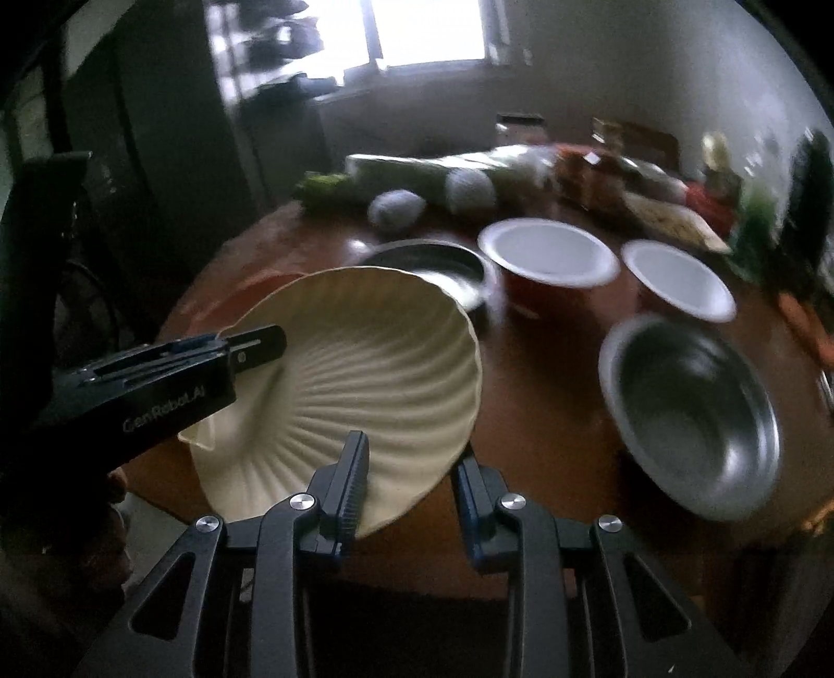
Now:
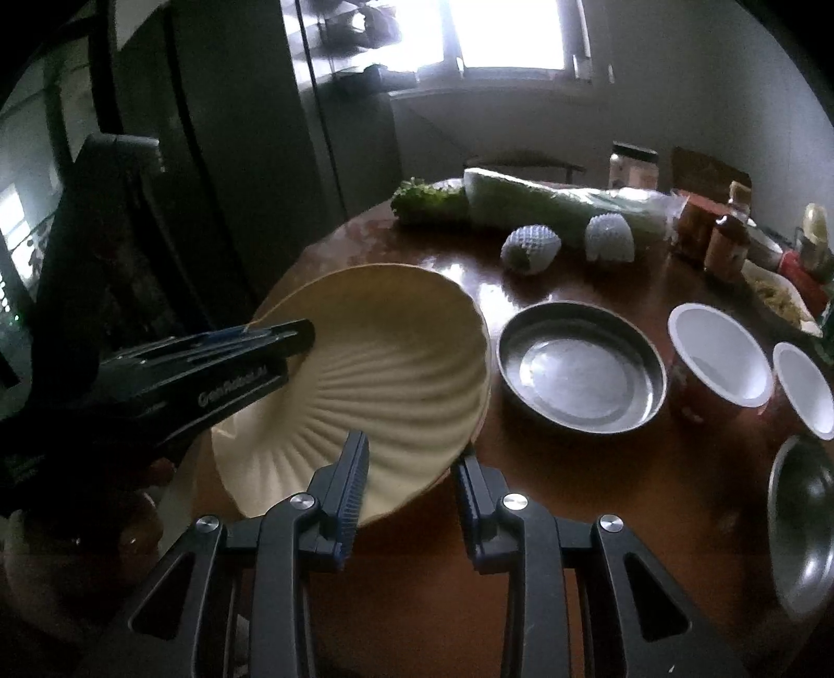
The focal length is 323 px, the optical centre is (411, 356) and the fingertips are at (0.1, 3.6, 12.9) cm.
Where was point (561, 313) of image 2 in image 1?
[407, 253]
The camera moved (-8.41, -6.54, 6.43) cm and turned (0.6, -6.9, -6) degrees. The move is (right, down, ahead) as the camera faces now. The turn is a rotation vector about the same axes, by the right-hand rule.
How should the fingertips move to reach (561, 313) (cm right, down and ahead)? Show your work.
Same point in image 1: (407, 253)
Lens distortion: too large to triangulate
Estimated depth ≈ 26.1 cm
Right of the camera ≈ 13.3 cm
Down from the camera ≈ -3.8 cm
Offset = (right, down, depth) - fingertips = (13.3, -3.8, 26.1) - (0.1, 3.6, 12.9) = (13.2, -7.4, 13.2) cm
Would closing now pinch that exact spot? no
